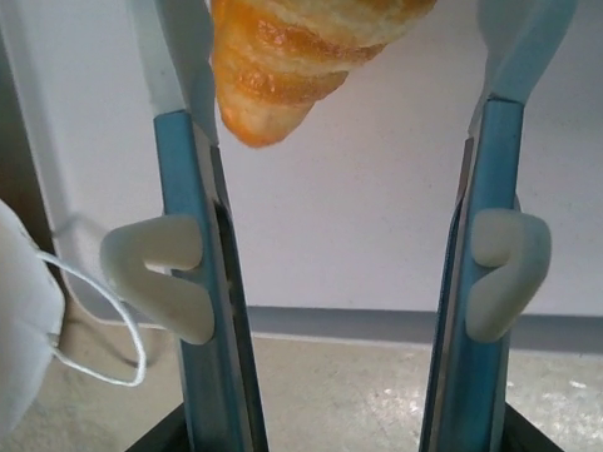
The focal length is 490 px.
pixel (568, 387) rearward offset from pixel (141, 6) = 7 cm.
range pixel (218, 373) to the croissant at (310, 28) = 9 cm.
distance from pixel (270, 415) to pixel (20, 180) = 23 cm.
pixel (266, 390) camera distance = 25 cm.
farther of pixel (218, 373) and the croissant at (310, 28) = The croissant at (310, 28).
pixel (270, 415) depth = 25 cm.
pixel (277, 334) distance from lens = 23 cm.
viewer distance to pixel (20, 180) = 34 cm.
